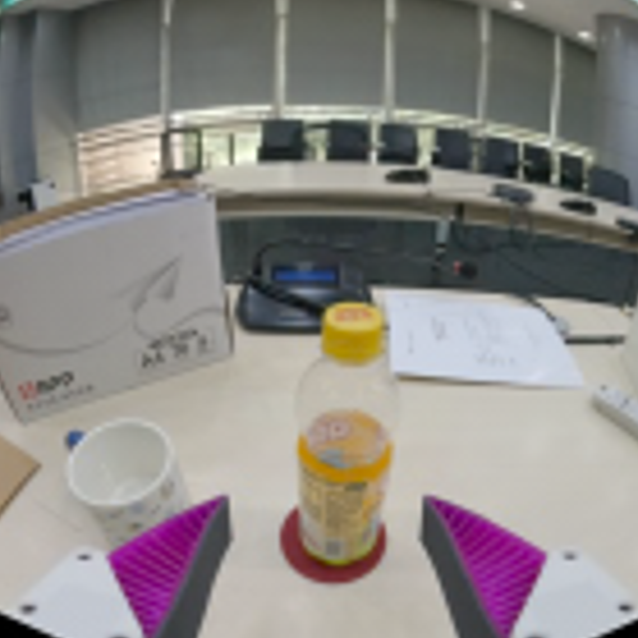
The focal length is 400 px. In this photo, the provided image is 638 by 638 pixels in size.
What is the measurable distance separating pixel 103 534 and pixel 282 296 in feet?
1.38

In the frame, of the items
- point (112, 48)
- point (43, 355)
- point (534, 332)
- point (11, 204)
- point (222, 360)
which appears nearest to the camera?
point (43, 355)

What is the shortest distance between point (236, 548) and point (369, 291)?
443mm

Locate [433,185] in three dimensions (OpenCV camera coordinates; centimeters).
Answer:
(53.5, -63.6, 177.1)

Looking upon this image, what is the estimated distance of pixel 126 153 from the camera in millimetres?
4304

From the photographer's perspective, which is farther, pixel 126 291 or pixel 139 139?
pixel 139 139

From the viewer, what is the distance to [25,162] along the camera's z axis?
3.08 meters

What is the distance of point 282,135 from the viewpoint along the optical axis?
13.910ft

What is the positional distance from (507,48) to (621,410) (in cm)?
605.2

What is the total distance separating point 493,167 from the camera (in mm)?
4633

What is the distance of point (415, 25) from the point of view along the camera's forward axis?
13.336 ft

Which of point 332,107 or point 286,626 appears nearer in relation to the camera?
point 286,626

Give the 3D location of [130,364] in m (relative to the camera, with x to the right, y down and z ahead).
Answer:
(-0.232, 0.053, 0.454)

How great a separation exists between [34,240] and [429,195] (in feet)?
5.00

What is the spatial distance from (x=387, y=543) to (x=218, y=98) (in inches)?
198.42

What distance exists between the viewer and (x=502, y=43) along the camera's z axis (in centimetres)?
421.9

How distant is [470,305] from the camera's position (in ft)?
2.13

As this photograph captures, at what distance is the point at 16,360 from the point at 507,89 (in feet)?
20.37

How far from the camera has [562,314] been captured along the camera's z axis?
0.67m

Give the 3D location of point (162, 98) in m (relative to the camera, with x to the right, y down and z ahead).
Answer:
(-1.892, -2.724, 4.080)

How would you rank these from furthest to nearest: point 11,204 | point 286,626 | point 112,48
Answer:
point 112,48 > point 11,204 > point 286,626

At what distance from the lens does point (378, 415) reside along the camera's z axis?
195 millimetres

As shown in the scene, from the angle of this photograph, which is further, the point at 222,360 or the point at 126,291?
the point at 222,360
